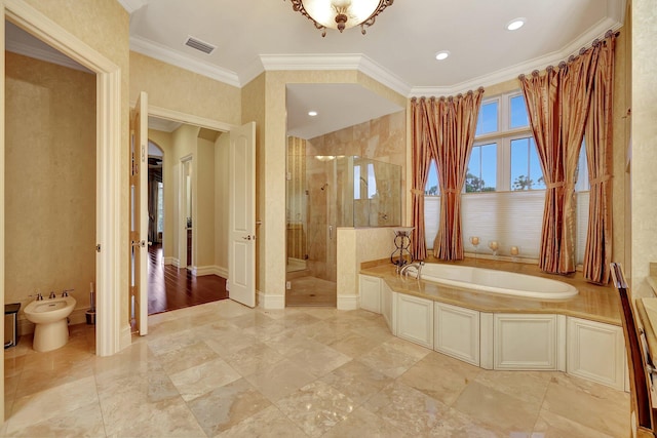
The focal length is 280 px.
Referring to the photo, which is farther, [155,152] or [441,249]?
[155,152]

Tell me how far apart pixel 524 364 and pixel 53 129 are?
4.64m

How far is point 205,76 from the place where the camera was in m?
3.48

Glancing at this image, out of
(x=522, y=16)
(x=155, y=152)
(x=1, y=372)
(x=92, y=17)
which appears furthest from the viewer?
(x=155, y=152)

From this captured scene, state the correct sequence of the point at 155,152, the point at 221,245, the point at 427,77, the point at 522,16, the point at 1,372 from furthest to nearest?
the point at 155,152, the point at 221,245, the point at 427,77, the point at 522,16, the point at 1,372

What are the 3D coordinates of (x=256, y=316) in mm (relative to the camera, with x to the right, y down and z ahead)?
(-800, 1078, 3117)

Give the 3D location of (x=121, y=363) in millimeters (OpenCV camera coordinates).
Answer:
(-1550, 1084, 2113)

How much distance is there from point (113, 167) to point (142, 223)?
53cm

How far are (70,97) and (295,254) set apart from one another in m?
2.97

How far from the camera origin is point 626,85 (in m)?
2.32

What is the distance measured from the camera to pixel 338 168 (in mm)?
4066

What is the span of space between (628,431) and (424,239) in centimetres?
262

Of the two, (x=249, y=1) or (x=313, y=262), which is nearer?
(x=249, y=1)

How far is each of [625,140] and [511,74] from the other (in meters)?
1.55

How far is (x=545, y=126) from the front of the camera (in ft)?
10.1

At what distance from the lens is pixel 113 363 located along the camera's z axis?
2113 millimetres

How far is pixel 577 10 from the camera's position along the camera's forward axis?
8.03ft

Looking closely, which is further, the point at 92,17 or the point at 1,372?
the point at 92,17

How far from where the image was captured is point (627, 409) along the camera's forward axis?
165cm

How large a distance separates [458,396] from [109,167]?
9.79ft

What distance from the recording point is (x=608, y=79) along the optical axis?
2.60 meters

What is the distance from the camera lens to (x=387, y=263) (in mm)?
3812

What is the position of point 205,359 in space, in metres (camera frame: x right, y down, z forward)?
(-0.95, 1.09, 2.19)
